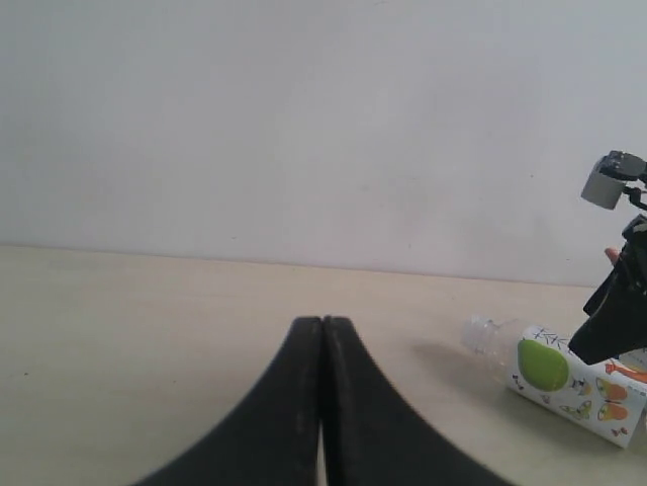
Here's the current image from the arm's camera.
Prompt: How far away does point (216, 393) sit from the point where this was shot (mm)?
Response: 434

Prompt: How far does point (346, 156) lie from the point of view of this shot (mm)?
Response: 659

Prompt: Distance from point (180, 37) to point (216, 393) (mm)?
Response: 402

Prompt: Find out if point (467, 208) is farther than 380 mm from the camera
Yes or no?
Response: Yes

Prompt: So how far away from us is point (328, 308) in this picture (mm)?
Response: 608

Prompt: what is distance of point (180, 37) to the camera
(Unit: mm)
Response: 588

